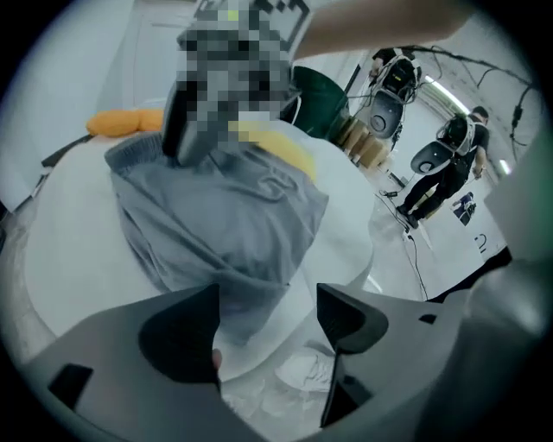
Guess how far pixel [364, 189] is from the lens. [cm] 33.3
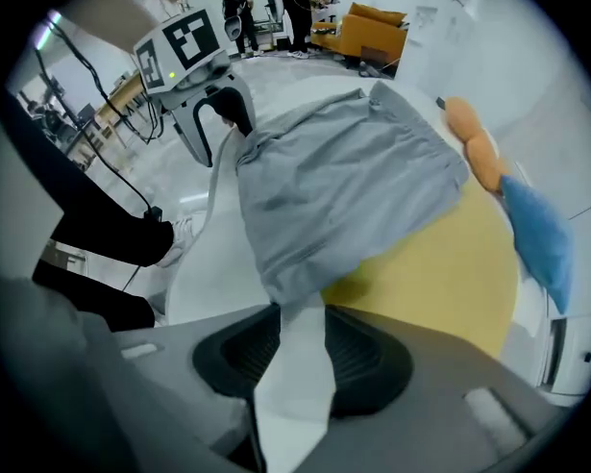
Guess how far pixel [200, 176] is from the lens. [cm] 46.9
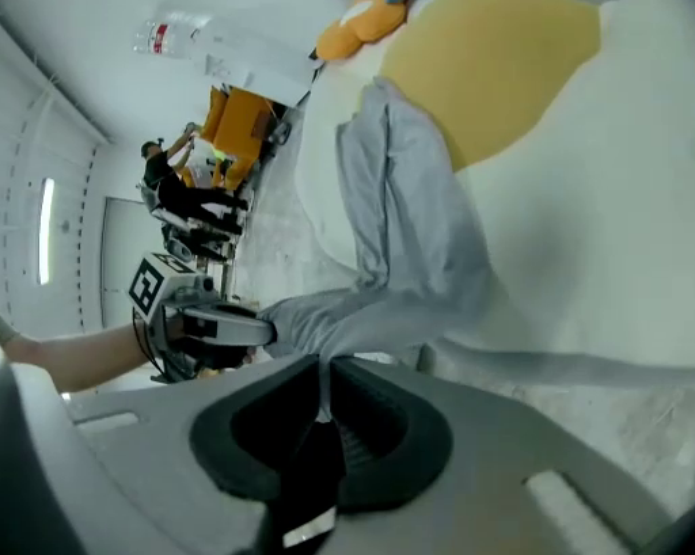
Guess how far pixel [211, 170] is from the lens. [cm] 250.8
